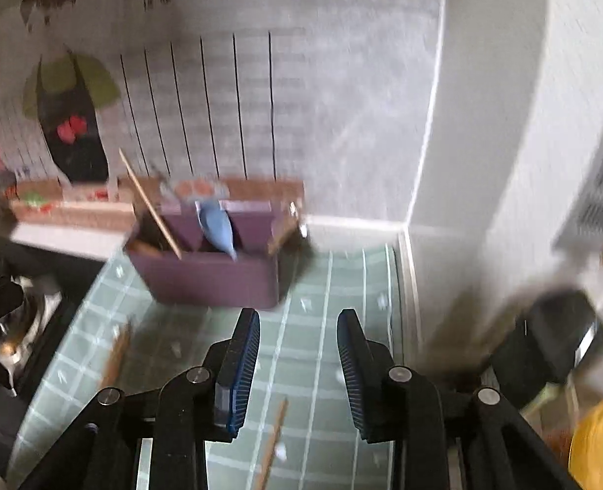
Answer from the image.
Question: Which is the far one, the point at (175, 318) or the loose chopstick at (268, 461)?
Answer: point at (175, 318)

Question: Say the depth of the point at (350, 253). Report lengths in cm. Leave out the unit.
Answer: 44.7

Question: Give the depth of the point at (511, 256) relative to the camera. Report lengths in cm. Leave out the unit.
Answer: 17.9

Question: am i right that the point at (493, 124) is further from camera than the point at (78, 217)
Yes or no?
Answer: no

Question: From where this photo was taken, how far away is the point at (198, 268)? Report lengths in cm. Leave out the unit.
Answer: 32.5

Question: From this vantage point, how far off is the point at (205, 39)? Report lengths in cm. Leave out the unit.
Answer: 27.6

